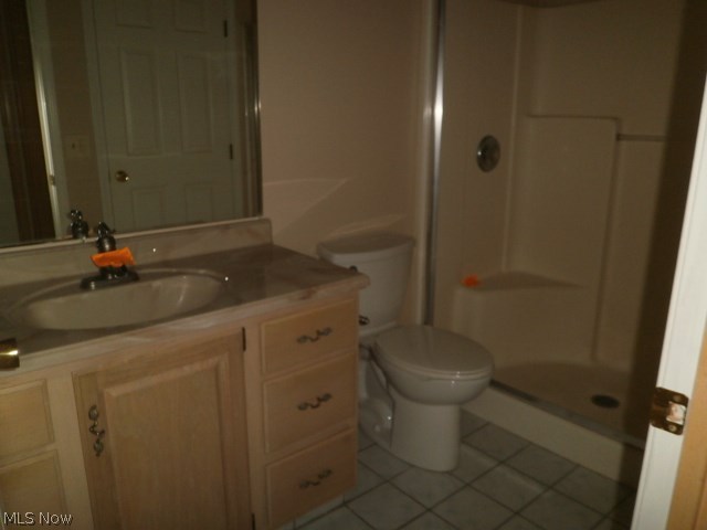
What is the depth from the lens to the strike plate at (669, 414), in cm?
64.4
